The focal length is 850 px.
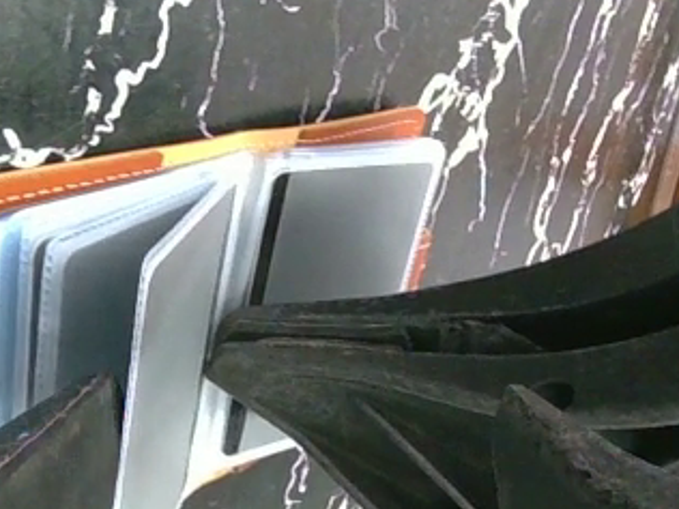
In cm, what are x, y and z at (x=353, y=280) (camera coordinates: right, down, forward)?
(0.4, 0.7, 23.8)

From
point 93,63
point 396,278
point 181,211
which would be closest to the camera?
point 93,63

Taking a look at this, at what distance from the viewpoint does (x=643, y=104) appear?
0.46 metres

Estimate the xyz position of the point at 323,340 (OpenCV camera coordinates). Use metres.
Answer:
(-0.004, 0.021, 0.202)

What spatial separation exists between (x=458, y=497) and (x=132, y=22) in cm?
12.4

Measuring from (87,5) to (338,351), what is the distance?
0.09m

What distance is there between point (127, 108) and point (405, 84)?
0.10 meters

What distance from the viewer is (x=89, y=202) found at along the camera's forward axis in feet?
0.50

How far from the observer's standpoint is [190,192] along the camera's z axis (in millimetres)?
169

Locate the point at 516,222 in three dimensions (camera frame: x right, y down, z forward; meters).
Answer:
(0.077, -0.014, 0.371)

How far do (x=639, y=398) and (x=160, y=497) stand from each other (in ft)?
0.37

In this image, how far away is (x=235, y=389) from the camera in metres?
0.20

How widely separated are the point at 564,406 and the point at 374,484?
2.30 inches

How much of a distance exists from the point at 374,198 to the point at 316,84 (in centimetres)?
3.8

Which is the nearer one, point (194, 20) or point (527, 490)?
point (527, 490)

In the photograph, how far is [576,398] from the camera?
0.17 metres

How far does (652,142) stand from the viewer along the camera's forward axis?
511mm

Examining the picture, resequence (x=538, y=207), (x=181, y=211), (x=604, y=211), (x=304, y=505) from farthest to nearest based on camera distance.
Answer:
(x=604, y=211), (x=538, y=207), (x=304, y=505), (x=181, y=211)

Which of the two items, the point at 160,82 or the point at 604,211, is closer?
the point at 160,82

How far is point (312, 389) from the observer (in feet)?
0.63

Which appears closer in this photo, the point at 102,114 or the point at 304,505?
the point at 102,114

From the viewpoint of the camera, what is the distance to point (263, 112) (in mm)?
195

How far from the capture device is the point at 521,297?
195 millimetres
